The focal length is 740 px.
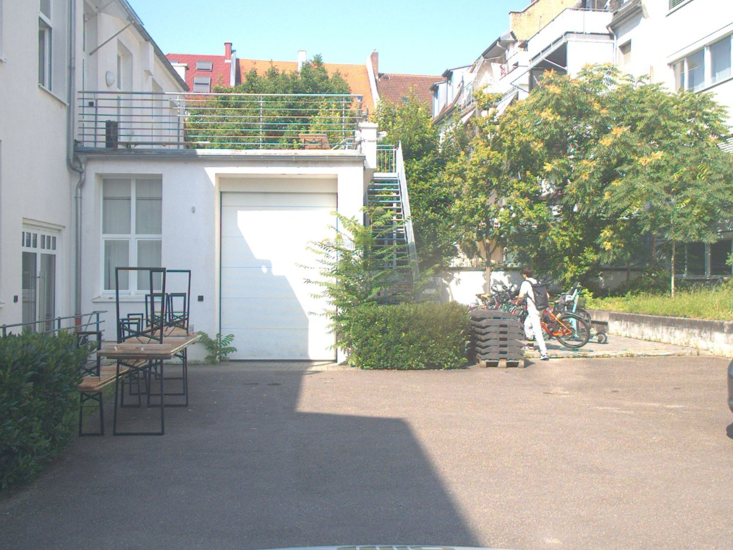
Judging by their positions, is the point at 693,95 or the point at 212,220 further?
the point at 693,95

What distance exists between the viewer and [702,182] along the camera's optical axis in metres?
19.1

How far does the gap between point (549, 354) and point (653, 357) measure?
209cm

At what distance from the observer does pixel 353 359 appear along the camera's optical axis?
14.2m

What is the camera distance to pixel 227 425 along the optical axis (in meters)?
7.65

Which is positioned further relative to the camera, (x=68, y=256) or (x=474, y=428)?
(x=68, y=256)

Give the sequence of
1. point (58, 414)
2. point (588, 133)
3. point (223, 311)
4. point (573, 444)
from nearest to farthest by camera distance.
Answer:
1. point (58, 414)
2. point (573, 444)
3. point (223, 311)
4. point (588, 133)

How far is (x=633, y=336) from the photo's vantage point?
18391 mm

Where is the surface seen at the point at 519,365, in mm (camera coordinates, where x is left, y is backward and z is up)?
(-2771, -13483, -1568)

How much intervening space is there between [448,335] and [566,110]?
1085 cm

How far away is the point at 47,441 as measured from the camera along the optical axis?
528 centimetres

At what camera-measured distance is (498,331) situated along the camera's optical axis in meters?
13.3

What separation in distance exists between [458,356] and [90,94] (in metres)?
8.84

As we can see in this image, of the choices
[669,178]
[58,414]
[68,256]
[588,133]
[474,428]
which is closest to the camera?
[58,414]

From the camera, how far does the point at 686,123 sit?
72.8 ft

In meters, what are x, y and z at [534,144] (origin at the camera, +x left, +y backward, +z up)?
(-4.91, -21.77, 3.65)

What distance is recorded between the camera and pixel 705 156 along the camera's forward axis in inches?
822

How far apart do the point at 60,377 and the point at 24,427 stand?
0.44 m

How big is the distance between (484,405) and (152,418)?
399cm

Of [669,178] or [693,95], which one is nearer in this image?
[669,178]

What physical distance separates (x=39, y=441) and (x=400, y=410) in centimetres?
444

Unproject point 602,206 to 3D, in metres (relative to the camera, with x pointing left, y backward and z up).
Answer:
(-6.66, -21.05, 1.83)

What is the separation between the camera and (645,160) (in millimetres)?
20148
